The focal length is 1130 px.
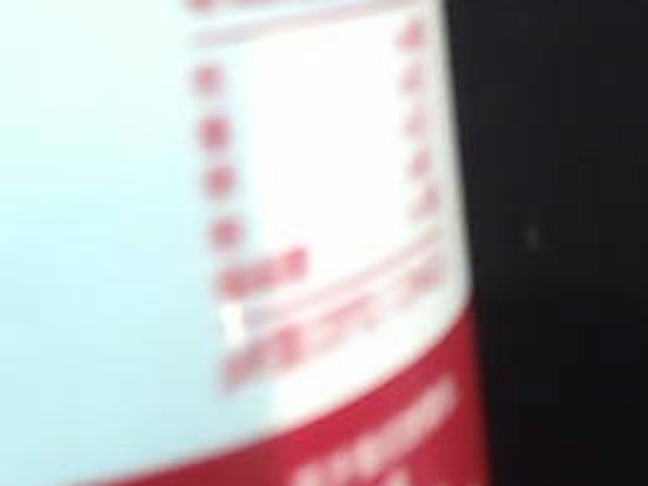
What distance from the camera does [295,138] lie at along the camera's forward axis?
72mm

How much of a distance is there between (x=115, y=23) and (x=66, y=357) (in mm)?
20

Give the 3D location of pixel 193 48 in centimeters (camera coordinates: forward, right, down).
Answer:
(6.7, -0.8, -1.2)

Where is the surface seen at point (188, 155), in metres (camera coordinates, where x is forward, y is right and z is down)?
(0.068, -0.008, -0.005)

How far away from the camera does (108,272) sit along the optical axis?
6.7cm

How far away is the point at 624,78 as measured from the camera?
114mm

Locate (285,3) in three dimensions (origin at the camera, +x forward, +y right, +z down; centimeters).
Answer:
(7.1, -0.2, -1.5)

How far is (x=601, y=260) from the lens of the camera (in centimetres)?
11.8

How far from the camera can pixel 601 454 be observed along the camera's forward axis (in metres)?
0.124

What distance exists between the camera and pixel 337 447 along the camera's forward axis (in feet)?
0.252

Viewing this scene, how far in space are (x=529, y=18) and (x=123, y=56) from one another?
0.057 meters

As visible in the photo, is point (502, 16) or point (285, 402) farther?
point (502, 16)

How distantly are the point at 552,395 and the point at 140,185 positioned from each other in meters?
0.067

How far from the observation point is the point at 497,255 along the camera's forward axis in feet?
0.382

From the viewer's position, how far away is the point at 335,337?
0.076 m

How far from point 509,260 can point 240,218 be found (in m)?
0.052

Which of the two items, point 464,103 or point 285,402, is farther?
point 464,103

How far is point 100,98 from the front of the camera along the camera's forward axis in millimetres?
65

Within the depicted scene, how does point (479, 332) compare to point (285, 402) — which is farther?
point (479, 332)
